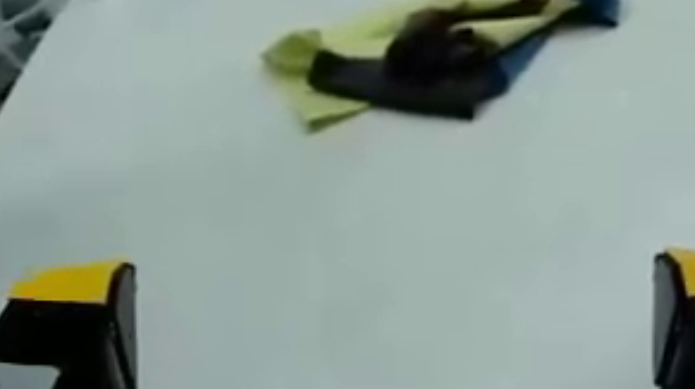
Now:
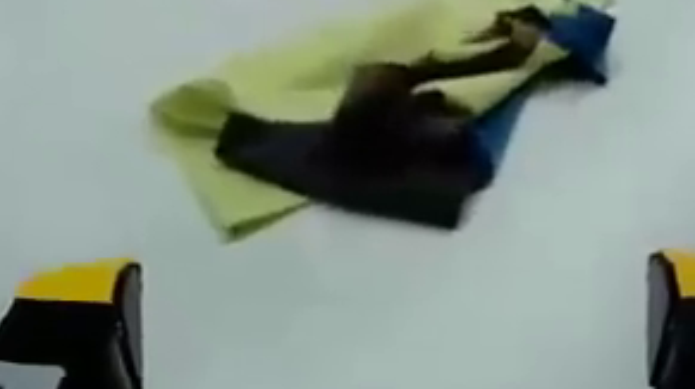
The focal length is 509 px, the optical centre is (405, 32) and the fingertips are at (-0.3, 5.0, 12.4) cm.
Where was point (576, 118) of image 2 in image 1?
[586, 54]
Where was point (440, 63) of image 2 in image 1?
[473, 8]
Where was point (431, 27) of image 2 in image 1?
out of view
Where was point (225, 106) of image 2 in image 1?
[316, 47]
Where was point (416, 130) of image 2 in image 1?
[451, 55]
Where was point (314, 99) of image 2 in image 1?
[383, 42]
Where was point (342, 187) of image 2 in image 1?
[394, 96]
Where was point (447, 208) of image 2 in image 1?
[467, 106]
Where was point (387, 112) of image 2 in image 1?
[429, 42]
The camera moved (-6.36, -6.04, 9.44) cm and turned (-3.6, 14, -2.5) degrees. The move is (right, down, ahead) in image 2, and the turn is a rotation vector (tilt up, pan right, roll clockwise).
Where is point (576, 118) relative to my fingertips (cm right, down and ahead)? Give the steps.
In image 1: (586, 54)
Lens distortion: small
Without the rotation = (586, 54) rotated by (3.6, -14, 2.5) degrees = (454, 26)
Disparity in x = 454 − 576 = -122 px
Pixels from centre = 454 − 405 = 49 px
Depth = (focal length × move right − pixels from centre × move ahead) / disparity = (509 × (-6.36) − 49 × 9.44) / (-122) = (-3237.24 − 462.56) / (-122) = -3699.8 / (-122) = 30.3 cm
Right of the camera ≈ 10.7 cm
Down from the camera ≈ 5.3 cm
From the fingertips = (right, down, depth) − fingertips = (10.7, 5.3, 30.3) − (-0.3, 5.0, 12.4) = (11.0, 0.3, 17.9) cm
Is that point where the fingertips would close? no
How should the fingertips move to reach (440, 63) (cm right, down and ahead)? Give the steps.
In image 1: (473, 8)
Lens distortion: small
Without the rotation = (473, 8) rotated by (3.6, -14, 2.5) degrees = (350, -24)
Disparity in x = 350 − 440 = -90 px
Pixels from centre = 350 − 405 = -55 px
Depth = (focal length × move right − pixels from centre × move ahead) / disparity = (509 × (-6.36) − (-55) × 9.44) / (-90) = (-3237.24 − (-519.2)) / (-90) = -2718.04 / (-90) = 30.2 cm
Right of the camera = (x − centre x) × depth / focal length = (440 − 405) × 30.2 / 509 = 2.1 cm
Down from the camera = (y − centre y) × depth / focal length = (63 − 32) × 30.2 / 509 = 1.8 cm
From the fingertips = (right, down, depth) − fingertips = (2.1, 1.8, 30.2) − (-0.3, 5.0, 12.4) = (2.4, -3.2, 17.8) cm
Is that point where the fingertips would close? no
